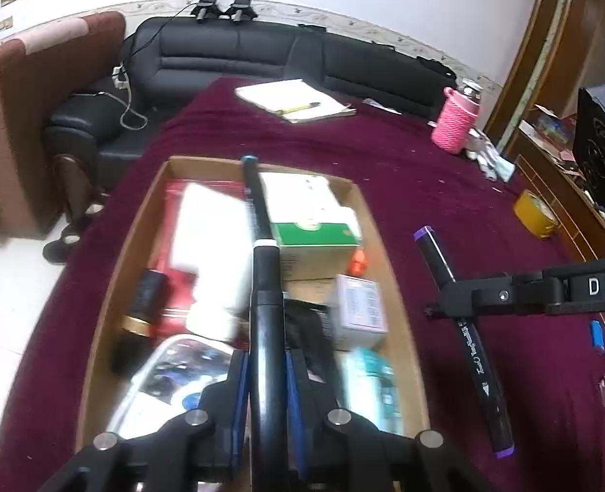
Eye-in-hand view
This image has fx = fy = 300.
From the lens, the surface at [231, 244] is about 208 mm away.
From the lens, the surface at [209, 256] is about 197 mm away.
From the lens, the surface at [415, 273] is about 306 mm away.
From the lens, the surface at [298, 365] is about 101 mm away.
From the lens, the surface at [152, 316] is about 163 mm away.
From the lens, the surface at [180, 360] is about 147 mm away.
From the lens, the surface at [494, 93] is about 1531 mm away.
